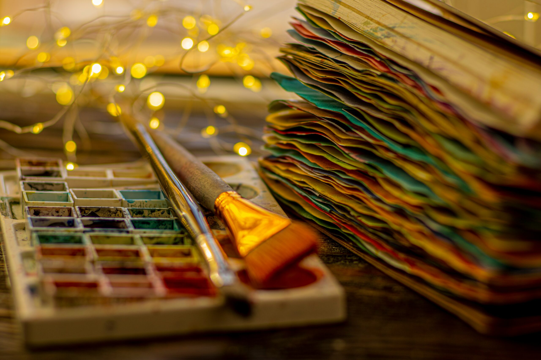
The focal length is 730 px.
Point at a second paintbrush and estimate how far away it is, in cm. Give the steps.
Location: (242, 216)
Opposite edges: (151, 135), (294, 263)
Apparent size = √((294 - 151)² + (263 - 135)²) = 192 px
True size ≈ 10.4 cm
Depth = focal length · true size / apparent size = 730 · 10.4 / 192 = 39.5 cm
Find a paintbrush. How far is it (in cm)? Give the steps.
Location: (192, 220)
Opposite edges: (129, 116), (249, 314)
Apparent size = √((249 - 129)² + (314 - 116)²) = 232 px
True size ≈ 12.6 cm
Depth = focal length · true size / apparent size = 730 · 12.6 / 232 = 39.6 cm
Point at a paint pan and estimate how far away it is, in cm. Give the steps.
Location: (71, 289)
Opposite edges: (43, 287), (100, 291)
Apparent size = √((100 - 43)² + (291 - 287)²) = 57 px
True size ≈ 2.7 cm
Depth = focal length · true size / apparent size = 730 · 2.7 / 57 = 34.6 cm
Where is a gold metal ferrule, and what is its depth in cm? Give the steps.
Location: (247, 221)
Opposite edges: (214, 202), (272, 235)
Apparent size = √((272 - 214)² + (235 - 202)²) = 67 px
True size ≈ 3.7 cm
Depth = focal length · true size / apparent size = 730 · 3.7 / 67 = 40.3 cm
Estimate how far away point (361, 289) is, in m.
0.390
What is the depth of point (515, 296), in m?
0.343
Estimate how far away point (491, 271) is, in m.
0.334
